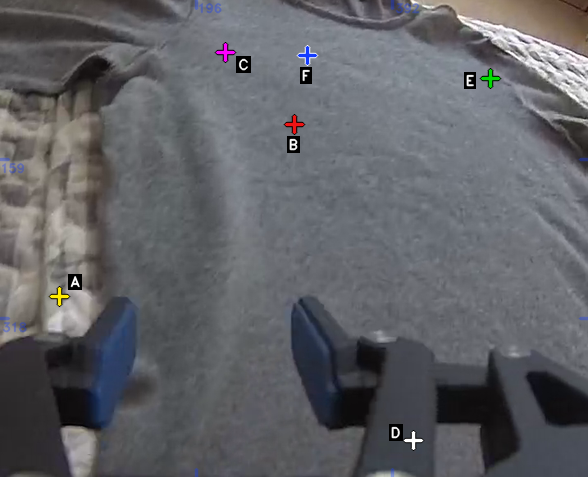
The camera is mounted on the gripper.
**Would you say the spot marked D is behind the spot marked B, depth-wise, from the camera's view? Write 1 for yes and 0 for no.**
0

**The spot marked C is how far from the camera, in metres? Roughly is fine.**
approximately 0.37m

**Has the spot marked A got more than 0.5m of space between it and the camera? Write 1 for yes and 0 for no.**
0

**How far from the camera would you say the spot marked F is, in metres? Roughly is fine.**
approximately 0.40m

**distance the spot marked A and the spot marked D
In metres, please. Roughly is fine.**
approximately 0.18m

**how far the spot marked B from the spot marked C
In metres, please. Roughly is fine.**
approximately 0.07m

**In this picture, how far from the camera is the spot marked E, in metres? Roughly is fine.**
approximately 0.48m

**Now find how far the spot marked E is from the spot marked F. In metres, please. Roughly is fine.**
approximately 0.17m

